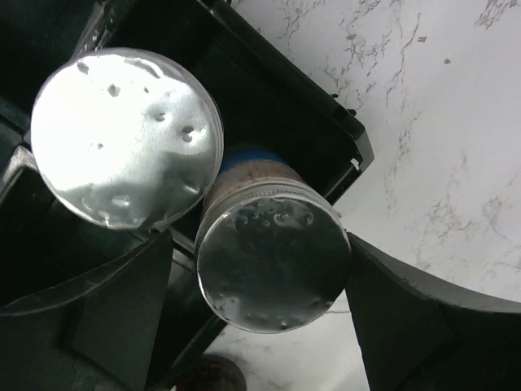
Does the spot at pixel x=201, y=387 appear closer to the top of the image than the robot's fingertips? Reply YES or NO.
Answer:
NO.
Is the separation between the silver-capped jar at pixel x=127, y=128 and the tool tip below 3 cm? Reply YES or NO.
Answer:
NO.
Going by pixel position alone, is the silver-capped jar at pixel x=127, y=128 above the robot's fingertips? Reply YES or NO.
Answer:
YES.
